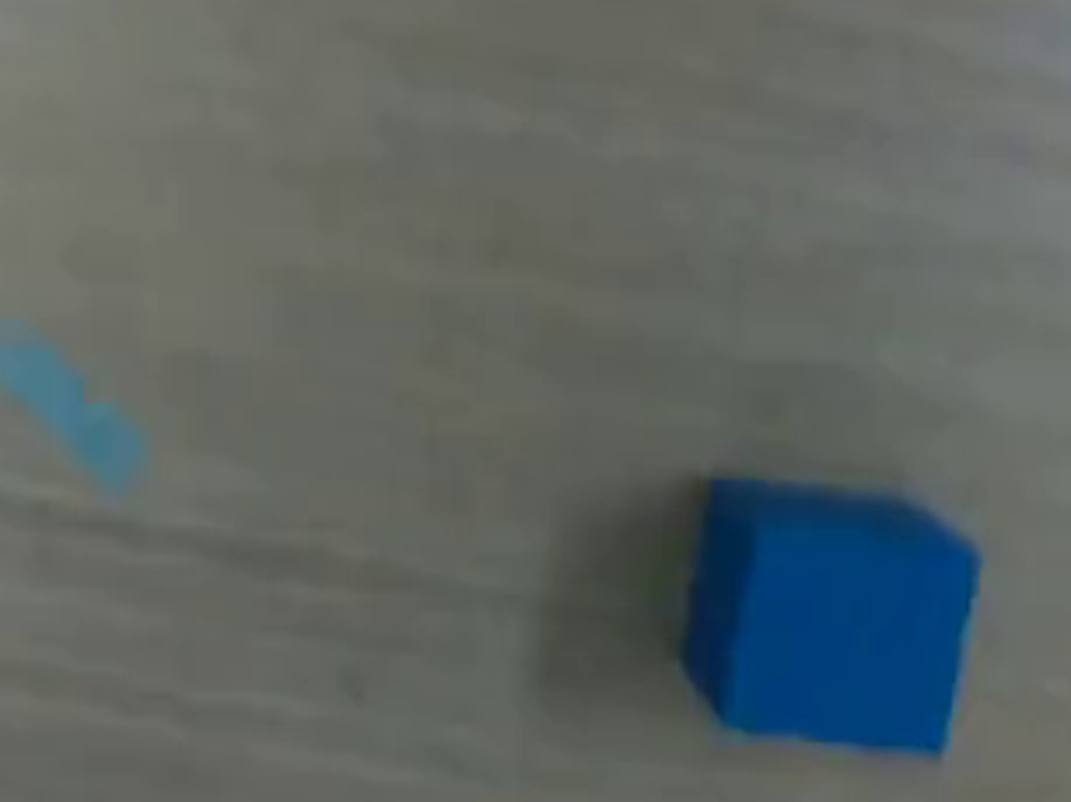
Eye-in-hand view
[request] Would a 0.02 m slot accommodate the blue cube widthwise? True or false?
[reply] False
